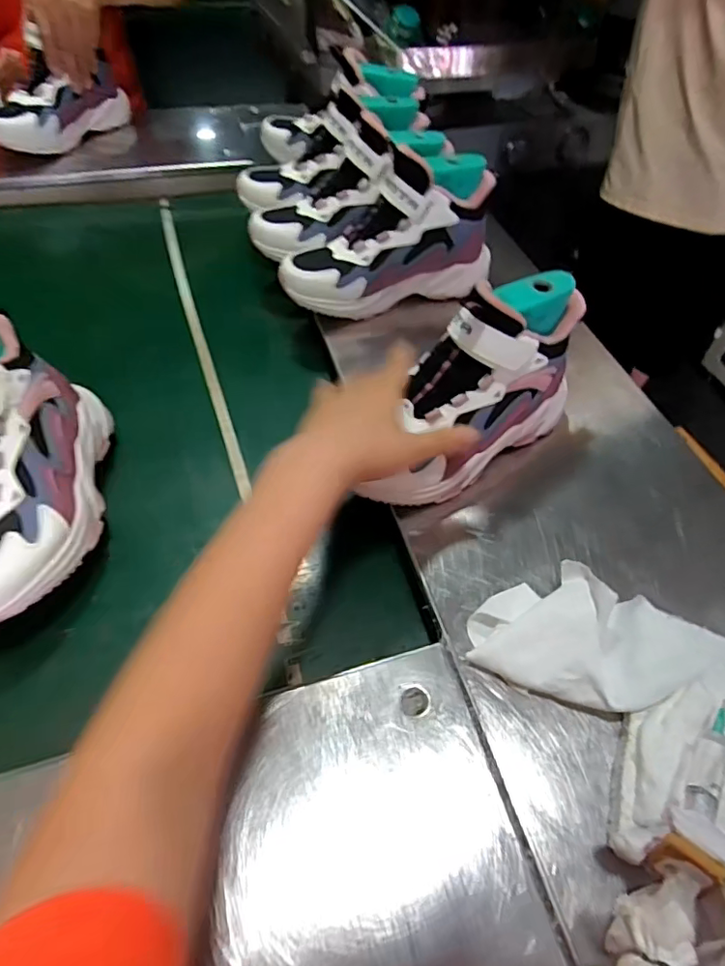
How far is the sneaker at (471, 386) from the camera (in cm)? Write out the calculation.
Opposite edges: (544, 271), (434, 503)
Actual span across the line of sight: about 20.7 cm
Apparent span = sqrt((544 - 434)^2 + (503 - 271)^2) = 257 px
Focal length: about 550 px
Distance from the camera = focal length * actual span / apparent span = 550 * 20.7 / 257 = 44.3 cm
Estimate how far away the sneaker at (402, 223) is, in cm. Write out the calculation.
Opposite edges: (278, 264), (489, 264)
Actual span across the line of sight: about 22.4 cm
Apparent span = 489 - 278 = 211 px
Distance from the camera = focal length * actual span / apparent span = 550 * 22.4 / 211 = 58.4 cm
